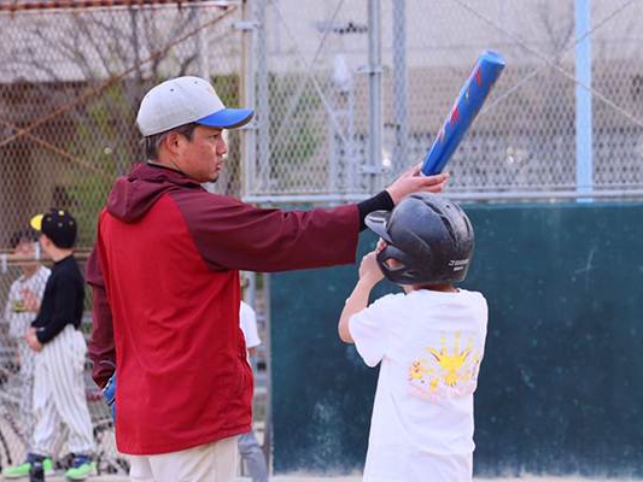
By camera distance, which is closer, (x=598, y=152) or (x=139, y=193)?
(x=139, y=193)

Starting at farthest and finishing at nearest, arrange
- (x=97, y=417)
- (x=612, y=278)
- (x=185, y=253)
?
(x=97, y=417)
(x=612, y=278)
(x=185, y=253)

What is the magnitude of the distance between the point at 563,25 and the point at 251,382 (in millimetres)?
6067

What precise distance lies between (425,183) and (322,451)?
6130mm

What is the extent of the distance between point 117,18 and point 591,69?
3284 millimetres

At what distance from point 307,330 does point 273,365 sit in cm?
31

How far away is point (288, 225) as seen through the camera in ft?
19.7

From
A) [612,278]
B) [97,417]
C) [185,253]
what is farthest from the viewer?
[97,417]

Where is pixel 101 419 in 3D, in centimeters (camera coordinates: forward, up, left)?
(1374, -126, 155)

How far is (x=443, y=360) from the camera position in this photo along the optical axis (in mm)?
5831

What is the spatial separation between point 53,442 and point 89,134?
2208 mm

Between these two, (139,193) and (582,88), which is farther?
(582,88)

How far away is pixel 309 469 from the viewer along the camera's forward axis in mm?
12117

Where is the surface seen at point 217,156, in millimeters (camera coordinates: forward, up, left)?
(6438, 281, 343)

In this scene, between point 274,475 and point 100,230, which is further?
point 274,475

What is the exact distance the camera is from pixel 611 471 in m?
11.8

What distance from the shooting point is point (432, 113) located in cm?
1225

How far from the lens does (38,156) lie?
13.6 m

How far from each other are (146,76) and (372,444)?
7565mm

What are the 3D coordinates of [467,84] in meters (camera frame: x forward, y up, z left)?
(5.87, 0.47, -0.44)

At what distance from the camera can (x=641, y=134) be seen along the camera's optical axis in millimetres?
11864

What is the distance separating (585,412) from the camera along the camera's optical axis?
38.6 ft

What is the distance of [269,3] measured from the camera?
12266 millimetres
